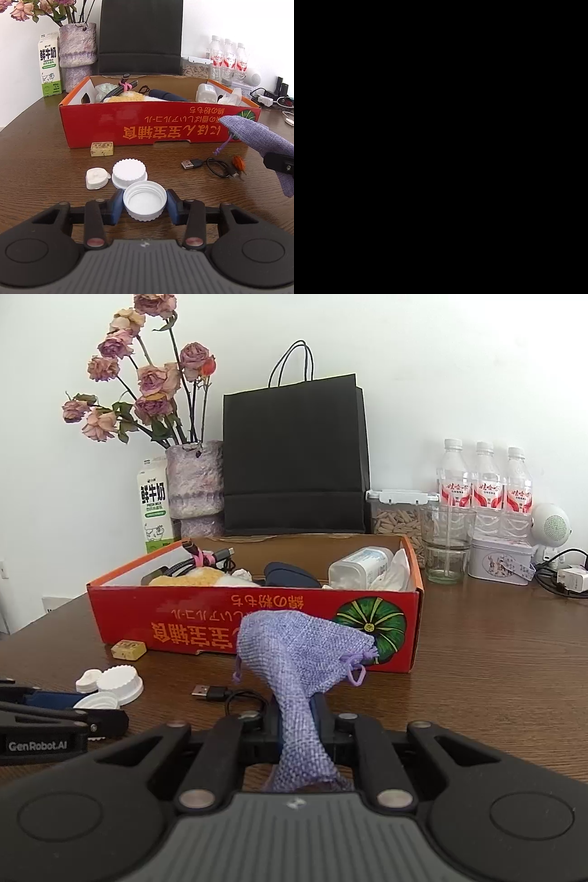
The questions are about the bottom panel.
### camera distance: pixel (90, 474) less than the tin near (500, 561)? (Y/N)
N

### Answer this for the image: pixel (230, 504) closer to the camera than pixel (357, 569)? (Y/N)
N

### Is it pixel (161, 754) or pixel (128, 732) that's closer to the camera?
pixel (161, 754)

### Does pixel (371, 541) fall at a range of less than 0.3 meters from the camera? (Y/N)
N

